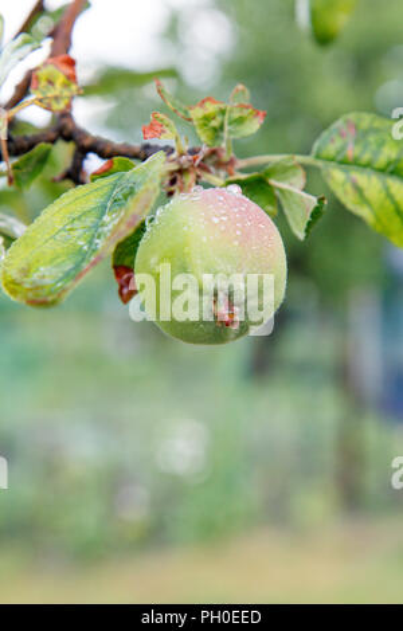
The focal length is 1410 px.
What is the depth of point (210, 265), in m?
0.405
